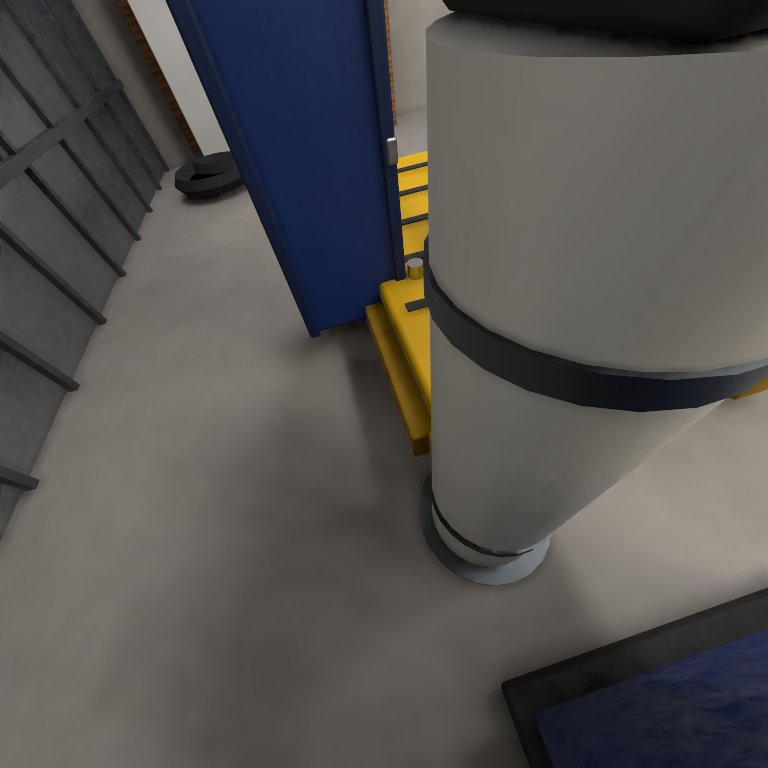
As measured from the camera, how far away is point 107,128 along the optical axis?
92.26 inches

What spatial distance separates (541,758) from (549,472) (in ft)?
2.154

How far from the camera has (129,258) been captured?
211.3cm

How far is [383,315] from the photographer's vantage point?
44.75 inches

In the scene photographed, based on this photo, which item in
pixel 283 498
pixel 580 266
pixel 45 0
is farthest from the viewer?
pixel 45 0

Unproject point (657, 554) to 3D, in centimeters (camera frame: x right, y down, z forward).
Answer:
(68.7, 42.8, 80.4)

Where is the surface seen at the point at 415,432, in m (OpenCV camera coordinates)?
(0.083, 0.128, 0.846)

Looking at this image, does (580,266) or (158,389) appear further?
(158,389)

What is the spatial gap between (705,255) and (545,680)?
842 millimetres

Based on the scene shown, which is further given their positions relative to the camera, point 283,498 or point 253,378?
point 253,378

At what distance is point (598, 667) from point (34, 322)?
222.1 cm

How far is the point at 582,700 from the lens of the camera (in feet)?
1.900

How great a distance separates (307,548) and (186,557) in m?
0.365

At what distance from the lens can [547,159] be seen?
13.4 cm

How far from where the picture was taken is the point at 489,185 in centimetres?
16.1

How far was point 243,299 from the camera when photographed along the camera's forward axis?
5.503ft

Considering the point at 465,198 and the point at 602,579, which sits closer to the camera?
the point at 465,198

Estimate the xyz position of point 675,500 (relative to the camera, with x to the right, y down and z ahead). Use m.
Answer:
(0.793, 0.317, 0.871)

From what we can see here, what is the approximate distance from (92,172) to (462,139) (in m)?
2.928

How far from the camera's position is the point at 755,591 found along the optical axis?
73.9cm

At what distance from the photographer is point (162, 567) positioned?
0.932 meters

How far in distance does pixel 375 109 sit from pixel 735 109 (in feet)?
2.844

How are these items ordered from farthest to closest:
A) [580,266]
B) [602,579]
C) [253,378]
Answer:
1. [253,378]
2. [602,579]
3. [580,266]
